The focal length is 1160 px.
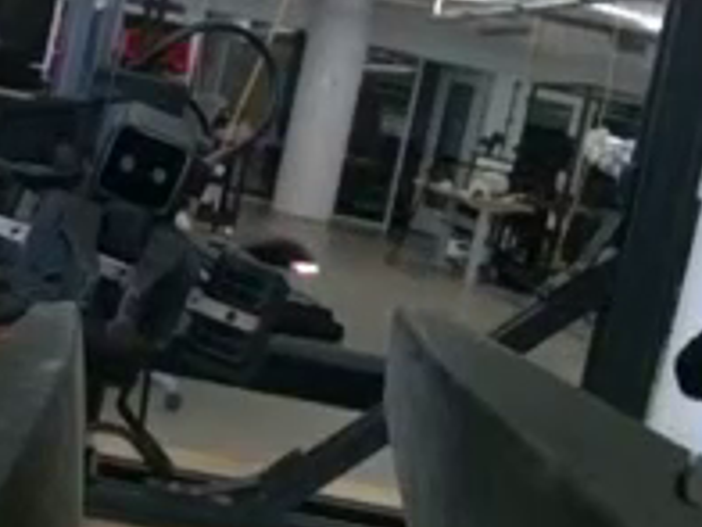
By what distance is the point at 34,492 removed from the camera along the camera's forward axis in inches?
3.01

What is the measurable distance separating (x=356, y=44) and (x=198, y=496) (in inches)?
174.49

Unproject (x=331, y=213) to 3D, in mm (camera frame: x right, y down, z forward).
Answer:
(-108, -230, 5256)

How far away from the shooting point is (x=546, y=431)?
0.084 metres

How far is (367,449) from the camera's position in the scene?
847 millimetres

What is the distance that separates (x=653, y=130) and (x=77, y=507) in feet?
2.457

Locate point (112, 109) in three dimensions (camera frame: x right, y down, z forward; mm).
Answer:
(-117, -75, 557)

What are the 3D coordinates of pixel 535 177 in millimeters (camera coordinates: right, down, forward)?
(769, -384, 5250)

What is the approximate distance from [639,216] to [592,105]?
4.511 m

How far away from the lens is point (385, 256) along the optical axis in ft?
16.606

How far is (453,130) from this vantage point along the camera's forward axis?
5314 mm

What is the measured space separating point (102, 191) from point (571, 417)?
0.505 metres

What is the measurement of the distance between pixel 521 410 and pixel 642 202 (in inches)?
29.43

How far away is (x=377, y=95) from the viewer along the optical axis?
5187mm

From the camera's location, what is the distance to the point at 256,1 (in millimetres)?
5177

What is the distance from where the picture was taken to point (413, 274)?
16.191ft

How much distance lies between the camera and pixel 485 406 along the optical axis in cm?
8.9
